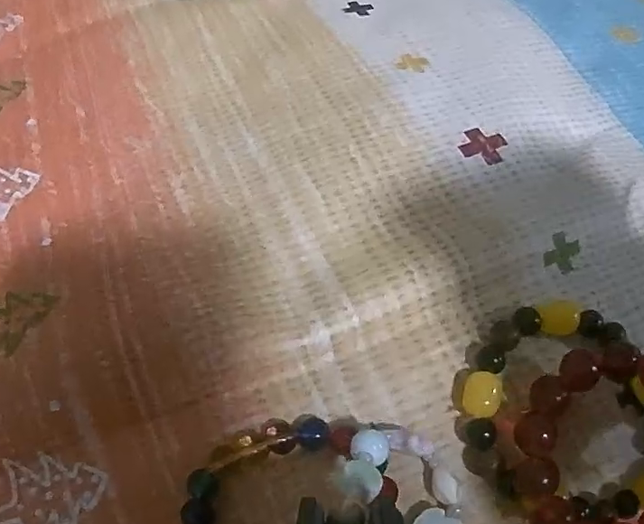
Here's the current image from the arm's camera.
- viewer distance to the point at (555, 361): 6.6 in
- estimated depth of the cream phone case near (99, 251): not found
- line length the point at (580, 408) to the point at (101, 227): 7.0 in
